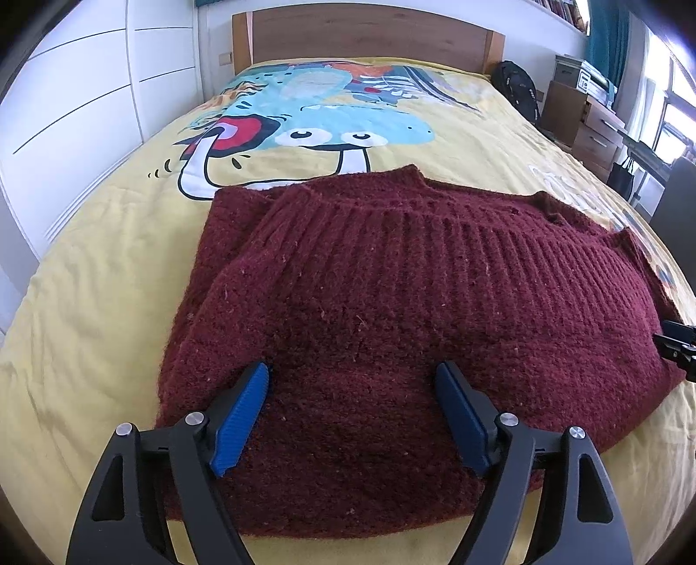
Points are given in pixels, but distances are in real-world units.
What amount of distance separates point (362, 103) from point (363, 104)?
0.02 meters

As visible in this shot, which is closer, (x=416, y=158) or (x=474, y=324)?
(x=474, y=324)

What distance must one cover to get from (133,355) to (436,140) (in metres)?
0.51

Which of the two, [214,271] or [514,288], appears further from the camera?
[214,271]

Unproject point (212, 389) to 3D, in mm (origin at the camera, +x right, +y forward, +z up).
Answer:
(-59, 99, -42)

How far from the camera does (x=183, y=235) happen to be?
231mm

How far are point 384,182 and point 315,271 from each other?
0.13 m

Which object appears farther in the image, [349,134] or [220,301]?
[349,134]

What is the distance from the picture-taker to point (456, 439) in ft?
0.27

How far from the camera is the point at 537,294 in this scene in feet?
0.44

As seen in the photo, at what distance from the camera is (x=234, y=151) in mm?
350

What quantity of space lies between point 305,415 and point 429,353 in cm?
6.4

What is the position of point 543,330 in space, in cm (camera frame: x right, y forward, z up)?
(10.6, 11.8, -2.1)

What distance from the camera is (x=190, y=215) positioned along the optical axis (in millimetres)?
251

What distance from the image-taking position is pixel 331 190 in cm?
22.0

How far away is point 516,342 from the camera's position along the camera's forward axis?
119 mm

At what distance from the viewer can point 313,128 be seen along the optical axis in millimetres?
405

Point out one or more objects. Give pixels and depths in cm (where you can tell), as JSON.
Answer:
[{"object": "wooden headboard", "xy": [370, 39]}, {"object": "black backpack", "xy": [517, 91]}, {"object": "dark red knitted sweater", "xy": [391, 283], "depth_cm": 14.4}, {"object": "yellow bedspread", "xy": [108, 283]}, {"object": "white wardrobe", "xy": [87, 87]}]
